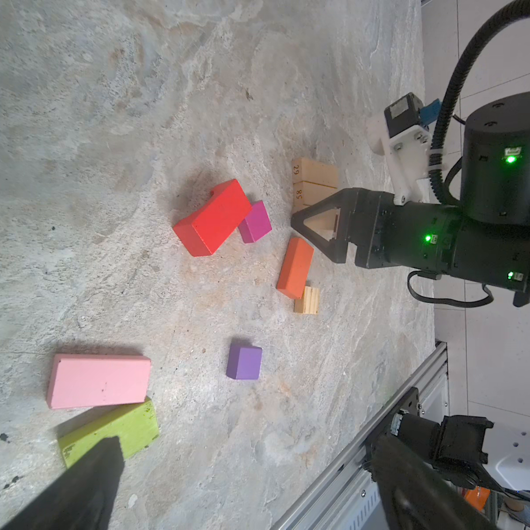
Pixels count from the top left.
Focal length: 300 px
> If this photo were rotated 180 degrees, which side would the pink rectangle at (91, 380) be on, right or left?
Right.
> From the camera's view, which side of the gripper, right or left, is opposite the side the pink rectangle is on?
Right.
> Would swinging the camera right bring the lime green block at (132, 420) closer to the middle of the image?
No.
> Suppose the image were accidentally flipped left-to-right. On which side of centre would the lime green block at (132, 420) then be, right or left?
Right.
